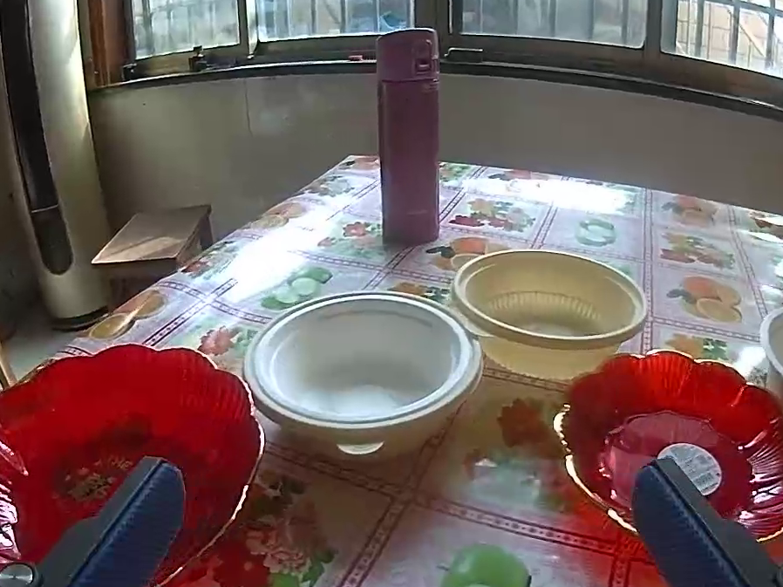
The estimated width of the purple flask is fifty-nine millimetres.
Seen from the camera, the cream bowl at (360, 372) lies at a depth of three hundred sixty-four millimetres.
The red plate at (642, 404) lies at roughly three hundred twenty-three millimetres from the camera.
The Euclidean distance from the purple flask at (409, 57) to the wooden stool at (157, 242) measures one thousand eighty-four millimetres.
